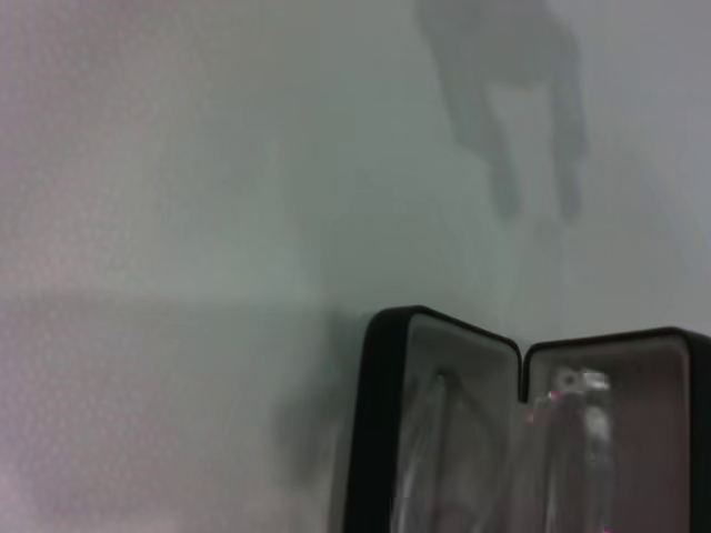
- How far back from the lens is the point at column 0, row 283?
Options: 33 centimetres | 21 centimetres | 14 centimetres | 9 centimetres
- 14 centimetres
